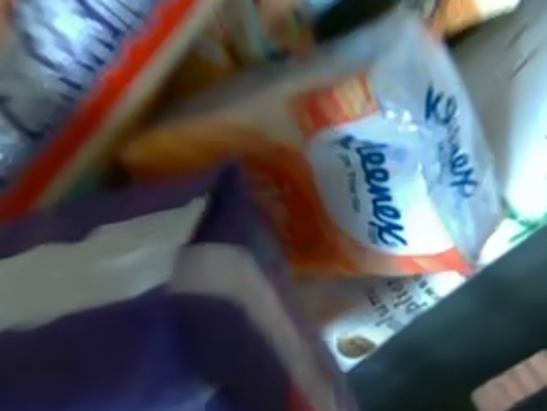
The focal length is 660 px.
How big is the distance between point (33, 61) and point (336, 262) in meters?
0.081

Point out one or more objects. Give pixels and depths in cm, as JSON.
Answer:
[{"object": "purple packet", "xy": [5, 373], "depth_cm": 10.0}]

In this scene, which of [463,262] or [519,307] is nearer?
[463,262]

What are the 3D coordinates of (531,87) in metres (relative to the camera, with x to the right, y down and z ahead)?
(0.057, -0.026, 0.153)

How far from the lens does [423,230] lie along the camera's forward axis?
13.9 cm

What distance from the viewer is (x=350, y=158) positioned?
0.133 metres

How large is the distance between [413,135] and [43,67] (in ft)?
0.266

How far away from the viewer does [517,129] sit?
0.505ft

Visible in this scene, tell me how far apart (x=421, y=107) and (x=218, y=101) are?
4.3 cm

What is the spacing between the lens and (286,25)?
0.483 ft

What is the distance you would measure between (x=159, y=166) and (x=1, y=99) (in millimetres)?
40

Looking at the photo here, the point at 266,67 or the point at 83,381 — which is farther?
the point at 266,67

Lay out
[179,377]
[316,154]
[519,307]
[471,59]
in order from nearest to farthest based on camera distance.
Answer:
[179,377] < [316,154] < [471,59] < [519,307]

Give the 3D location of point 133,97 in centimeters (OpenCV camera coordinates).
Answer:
(-3.2, -2.4, 14.6)

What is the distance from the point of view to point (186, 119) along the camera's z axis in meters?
0.145

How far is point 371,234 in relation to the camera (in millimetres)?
141

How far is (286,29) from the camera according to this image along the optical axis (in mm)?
148

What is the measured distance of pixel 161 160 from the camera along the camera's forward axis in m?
0.148
